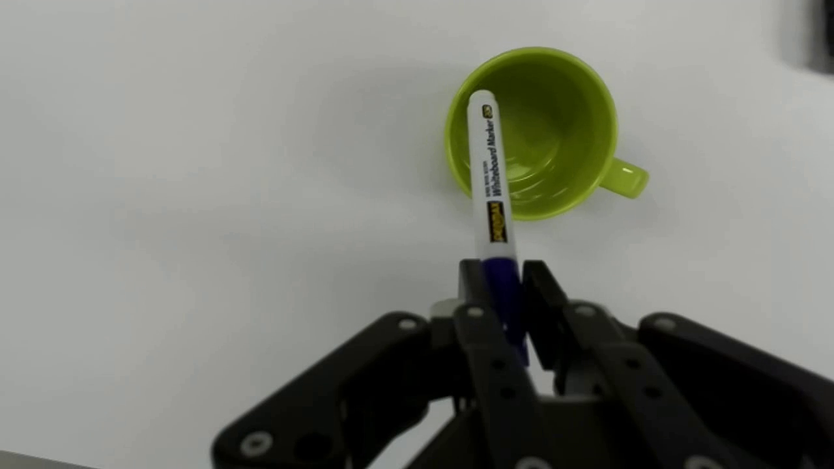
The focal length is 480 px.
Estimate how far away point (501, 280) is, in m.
0.163
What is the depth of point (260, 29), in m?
0.318
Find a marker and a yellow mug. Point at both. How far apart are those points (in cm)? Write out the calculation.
Marker: pixel (491, 176), depth ≈ 18.8 cm
Yellow mug: pixel (560, 124), depth ≈ 29.7 cm
Gap across the image ≈ 7.5 cm
Depth gap = 29.7 - 18.8 = 10.9 cm
Total distance = √(gap across the image² + depth gap²) = √(7.5² + 10.9²) = 13.2 cm
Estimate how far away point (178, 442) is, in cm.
40.5
